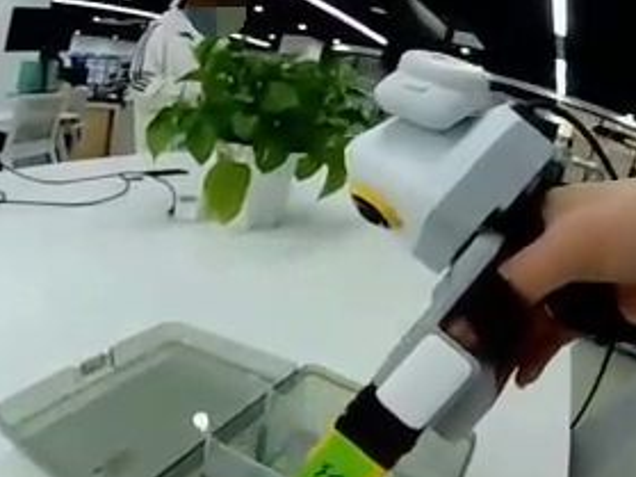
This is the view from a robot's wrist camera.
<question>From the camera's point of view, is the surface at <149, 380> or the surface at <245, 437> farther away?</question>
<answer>the surface at <149, 380></answer>
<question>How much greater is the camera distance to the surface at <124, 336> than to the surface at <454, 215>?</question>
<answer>8.2in</answer>
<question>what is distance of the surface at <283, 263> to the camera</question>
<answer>24.2in</answer>
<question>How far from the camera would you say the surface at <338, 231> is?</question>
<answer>32.8in</answer>
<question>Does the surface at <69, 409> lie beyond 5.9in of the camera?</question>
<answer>yes</answer>
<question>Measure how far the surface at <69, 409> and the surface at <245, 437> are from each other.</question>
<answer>4.1in</answer>
